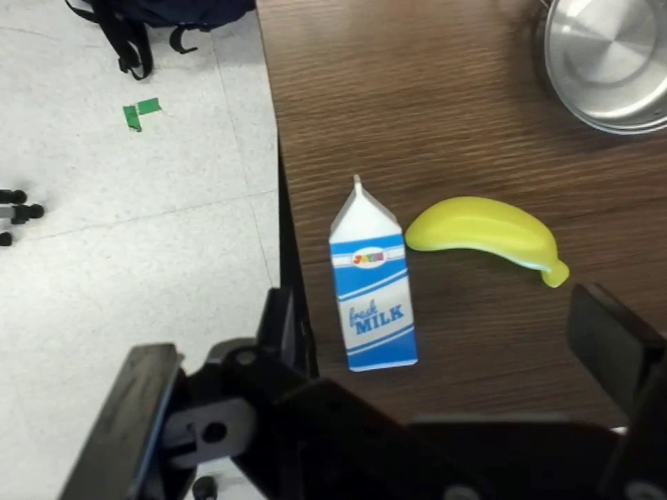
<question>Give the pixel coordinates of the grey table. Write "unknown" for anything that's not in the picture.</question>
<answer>unknown</answer>
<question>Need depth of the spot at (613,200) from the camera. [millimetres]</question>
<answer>Approximately 307 mm.</answer>
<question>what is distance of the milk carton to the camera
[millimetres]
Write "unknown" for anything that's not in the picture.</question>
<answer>That's 275 mm.</answer>
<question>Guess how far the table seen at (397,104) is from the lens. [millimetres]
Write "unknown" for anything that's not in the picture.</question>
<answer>297 mm from the camera.</answer>
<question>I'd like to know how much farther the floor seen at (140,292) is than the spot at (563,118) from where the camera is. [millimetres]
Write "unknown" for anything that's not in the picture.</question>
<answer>Depth difference is 790 mm.</answer>
